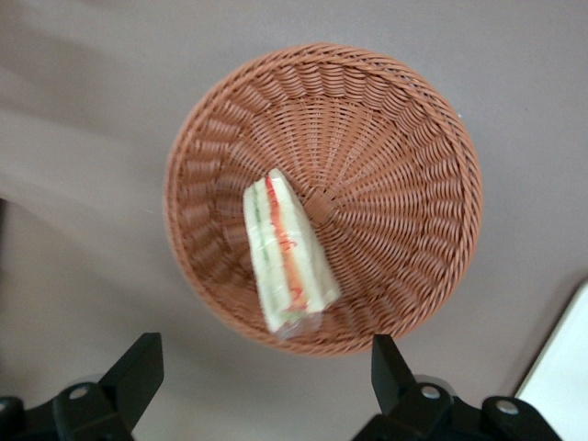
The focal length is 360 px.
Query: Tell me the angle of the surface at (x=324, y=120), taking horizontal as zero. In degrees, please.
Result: 4
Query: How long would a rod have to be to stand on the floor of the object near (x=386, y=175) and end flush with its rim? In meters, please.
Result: 0.045
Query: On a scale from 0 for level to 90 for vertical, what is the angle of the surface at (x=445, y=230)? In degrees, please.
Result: 62
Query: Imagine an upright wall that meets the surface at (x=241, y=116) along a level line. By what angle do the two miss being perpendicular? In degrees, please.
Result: 59
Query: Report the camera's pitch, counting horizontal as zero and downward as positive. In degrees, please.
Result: 75
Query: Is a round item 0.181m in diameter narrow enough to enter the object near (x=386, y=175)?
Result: yes
